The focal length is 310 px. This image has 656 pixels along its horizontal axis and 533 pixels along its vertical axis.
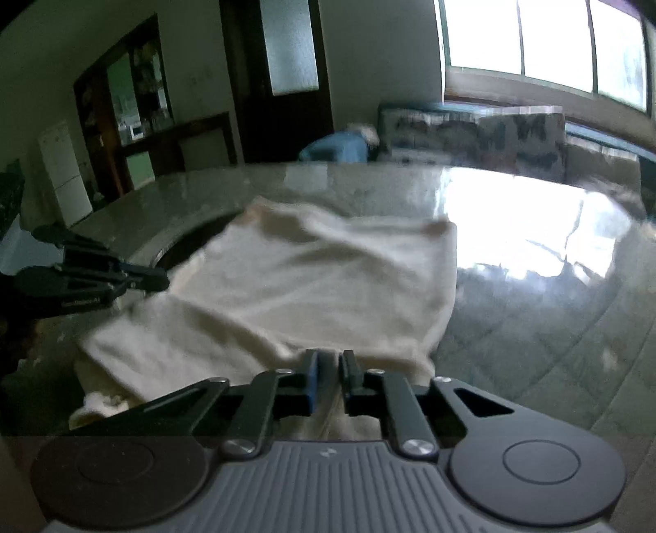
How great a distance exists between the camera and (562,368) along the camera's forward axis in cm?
15.9

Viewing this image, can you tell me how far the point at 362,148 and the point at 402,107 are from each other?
0.55 meters

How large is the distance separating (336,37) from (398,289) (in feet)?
7.00

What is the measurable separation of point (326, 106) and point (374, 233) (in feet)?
6.64

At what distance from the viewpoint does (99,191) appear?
354.7cm

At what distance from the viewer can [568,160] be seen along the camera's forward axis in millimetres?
1250

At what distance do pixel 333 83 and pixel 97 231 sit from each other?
1.90 meters

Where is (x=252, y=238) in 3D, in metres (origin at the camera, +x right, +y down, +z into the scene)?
(-0.095, -0.053, 0.355)

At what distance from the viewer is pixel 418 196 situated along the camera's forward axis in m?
0.41

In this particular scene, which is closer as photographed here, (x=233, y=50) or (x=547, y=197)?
(x=547, y=197)

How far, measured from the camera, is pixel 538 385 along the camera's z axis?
15.4 cm

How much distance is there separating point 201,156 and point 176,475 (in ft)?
9.85

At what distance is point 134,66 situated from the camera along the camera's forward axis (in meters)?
2.17

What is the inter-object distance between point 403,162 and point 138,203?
4.389 ft

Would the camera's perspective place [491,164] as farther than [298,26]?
No

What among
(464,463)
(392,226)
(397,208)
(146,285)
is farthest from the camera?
(397,208)

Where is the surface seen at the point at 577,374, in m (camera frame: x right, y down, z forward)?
(0.172, 0.064, 0.152)

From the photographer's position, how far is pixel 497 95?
1.82m

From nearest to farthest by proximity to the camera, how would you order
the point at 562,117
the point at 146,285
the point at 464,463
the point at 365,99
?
the point at 464,463 → the point at 146,285 → the point at 562,117 → the point at 365,99

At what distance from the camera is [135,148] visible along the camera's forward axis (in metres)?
1.98

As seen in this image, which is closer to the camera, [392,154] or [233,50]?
[392,154]

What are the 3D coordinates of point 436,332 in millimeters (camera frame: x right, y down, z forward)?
(71, 34, 192)

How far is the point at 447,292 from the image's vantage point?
229 mm
